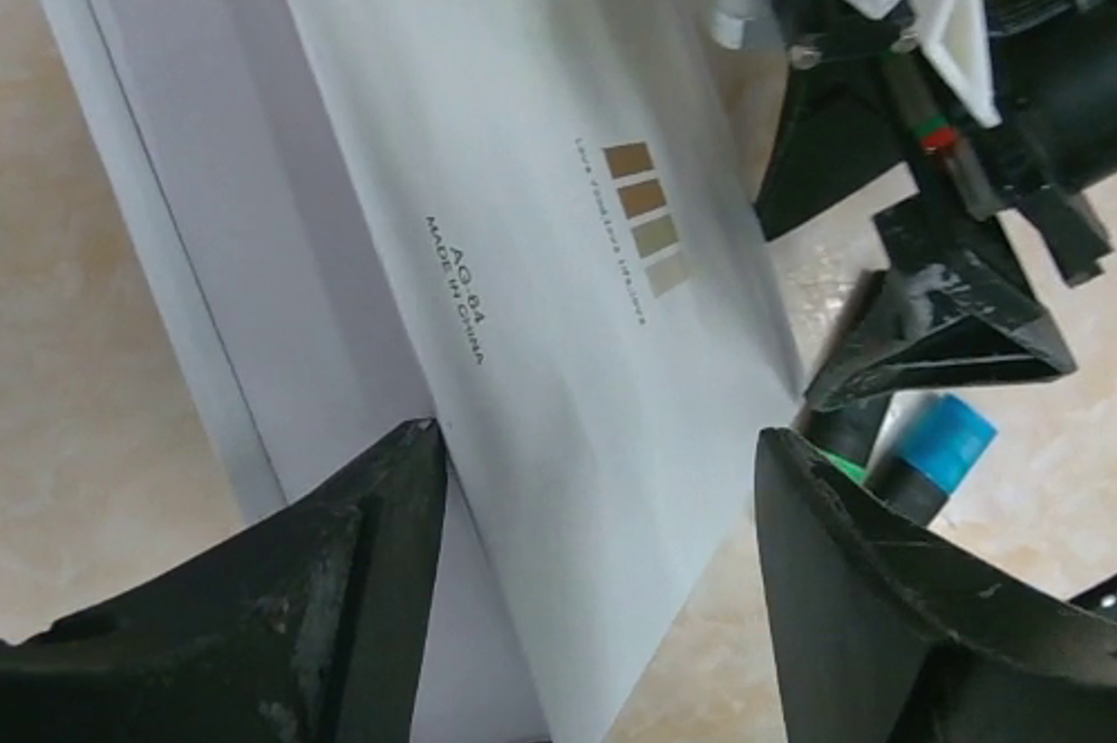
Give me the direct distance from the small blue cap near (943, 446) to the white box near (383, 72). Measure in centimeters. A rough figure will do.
28cm.
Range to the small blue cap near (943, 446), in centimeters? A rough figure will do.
37cm.
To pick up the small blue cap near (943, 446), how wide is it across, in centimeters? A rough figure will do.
3cm.
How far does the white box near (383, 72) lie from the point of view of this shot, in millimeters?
159mm.
